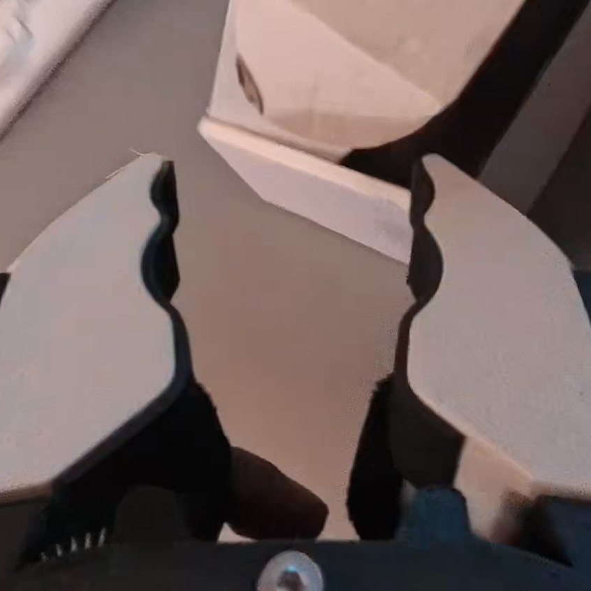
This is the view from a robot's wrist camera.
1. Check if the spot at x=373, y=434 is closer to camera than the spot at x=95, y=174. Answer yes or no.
Yes
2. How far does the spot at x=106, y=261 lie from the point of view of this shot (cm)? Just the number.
9.3
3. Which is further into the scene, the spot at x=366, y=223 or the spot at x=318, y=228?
spot at x=318, y=228
